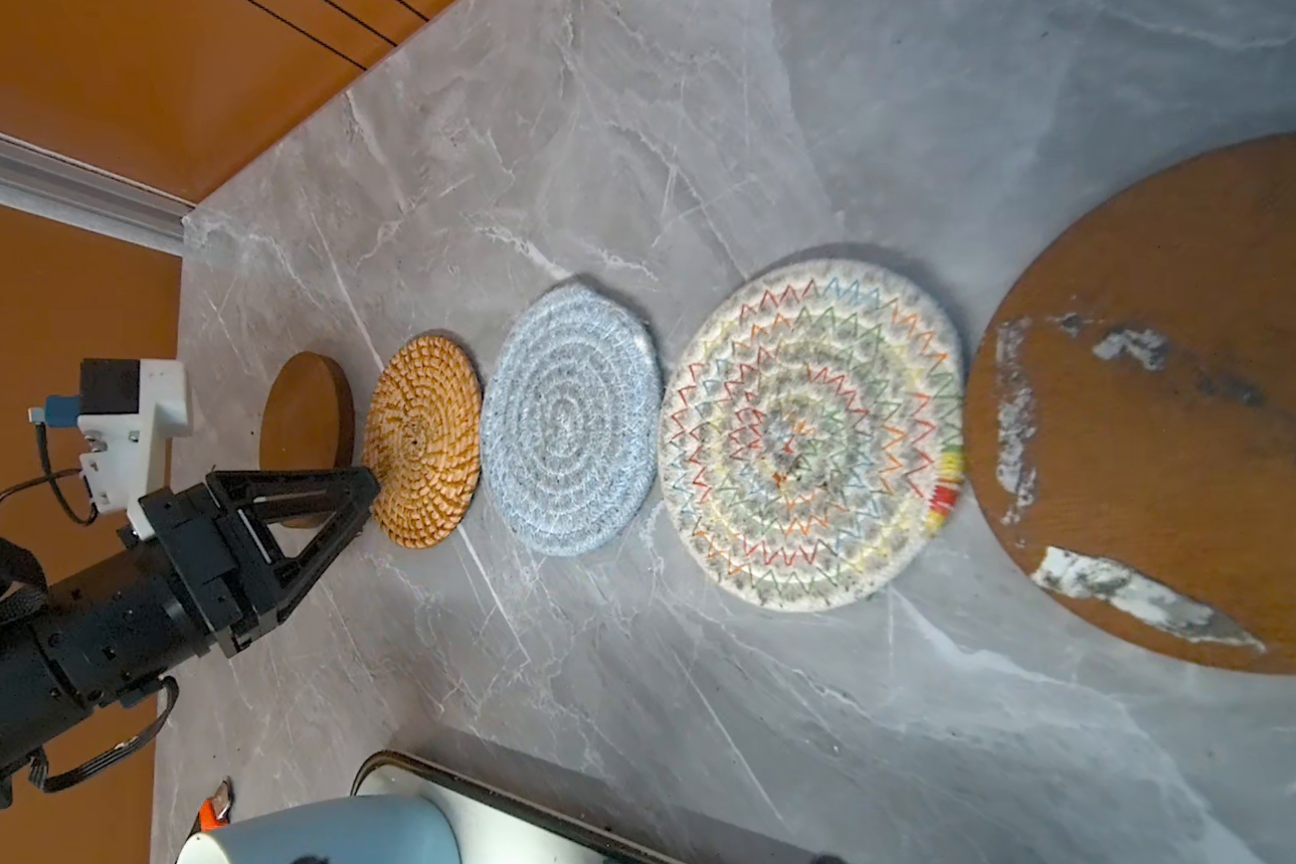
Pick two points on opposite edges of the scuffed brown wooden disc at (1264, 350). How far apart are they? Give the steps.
Physical span: about 10.8 cm
Edges: (1264, 140), (1264, 673)
Apparent span = 673 - 140 = 533 px
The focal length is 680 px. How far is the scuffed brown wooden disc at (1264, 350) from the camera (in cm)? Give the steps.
Depth = focal length * physical span / apparent span = 680 * 10.8 / 533 = 13.8 cm
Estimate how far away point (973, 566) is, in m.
0.190
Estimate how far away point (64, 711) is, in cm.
28.7
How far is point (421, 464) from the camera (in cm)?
36.0
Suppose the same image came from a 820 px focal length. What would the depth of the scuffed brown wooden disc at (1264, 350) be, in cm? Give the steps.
Depth = focal length * physical span / apparent span = 820 * 10.8 / 533 = 16.6 cm
